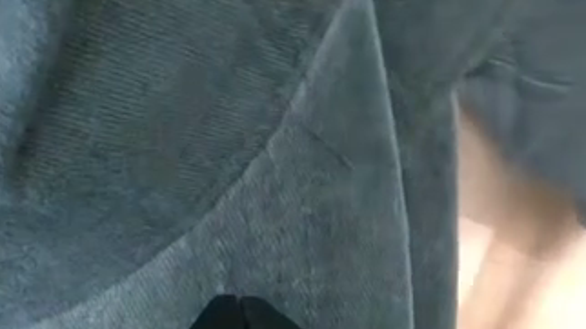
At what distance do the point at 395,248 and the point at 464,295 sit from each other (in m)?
0.119

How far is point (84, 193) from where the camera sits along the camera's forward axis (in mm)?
93

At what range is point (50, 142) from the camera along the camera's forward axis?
0.089m

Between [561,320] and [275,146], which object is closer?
[275,146]

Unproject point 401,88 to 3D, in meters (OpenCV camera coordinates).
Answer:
(0.020, -0.015, 0.123)

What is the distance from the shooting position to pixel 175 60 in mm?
94

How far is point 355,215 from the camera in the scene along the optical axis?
10.7 centimetres

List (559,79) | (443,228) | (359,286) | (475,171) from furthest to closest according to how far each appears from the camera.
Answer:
(475,171), (559,79), (443,228), (359,286)

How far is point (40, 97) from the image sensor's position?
0.087m

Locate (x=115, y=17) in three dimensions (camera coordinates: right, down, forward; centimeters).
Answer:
(-2.7, -2.2, 8.9)

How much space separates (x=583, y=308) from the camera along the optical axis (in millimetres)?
212

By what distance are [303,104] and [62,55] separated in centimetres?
4.1

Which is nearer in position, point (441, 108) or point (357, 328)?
point (357, 328)

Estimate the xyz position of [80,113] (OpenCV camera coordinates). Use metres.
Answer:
(-0.033, -0.008, 0.090)

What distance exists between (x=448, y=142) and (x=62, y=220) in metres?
0.080

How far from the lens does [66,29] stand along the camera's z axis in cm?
8.6

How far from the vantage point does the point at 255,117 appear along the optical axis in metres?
0.102

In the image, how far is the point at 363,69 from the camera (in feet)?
0.360

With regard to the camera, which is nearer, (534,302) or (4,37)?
(4,37)

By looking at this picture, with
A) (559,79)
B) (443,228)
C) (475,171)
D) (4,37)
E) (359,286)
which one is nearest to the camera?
(4,37)

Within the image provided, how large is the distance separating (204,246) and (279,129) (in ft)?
0.078

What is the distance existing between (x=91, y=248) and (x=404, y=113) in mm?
66
